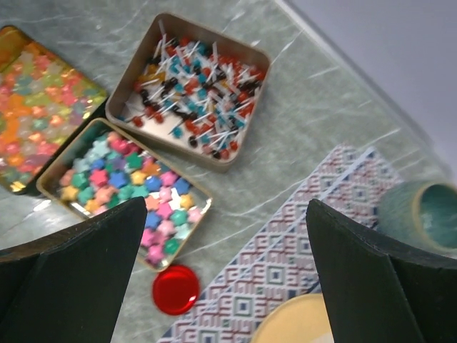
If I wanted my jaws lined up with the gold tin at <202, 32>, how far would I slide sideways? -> 45 mm left or so.
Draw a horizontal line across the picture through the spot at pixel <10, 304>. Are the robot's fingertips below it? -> No.
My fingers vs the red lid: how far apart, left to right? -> That's 72 mm left.
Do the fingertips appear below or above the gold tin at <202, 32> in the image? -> The fingertips appear below the gold tin at <202, 32> in the image.
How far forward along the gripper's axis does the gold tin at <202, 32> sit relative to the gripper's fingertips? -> That'd be 346 mm.
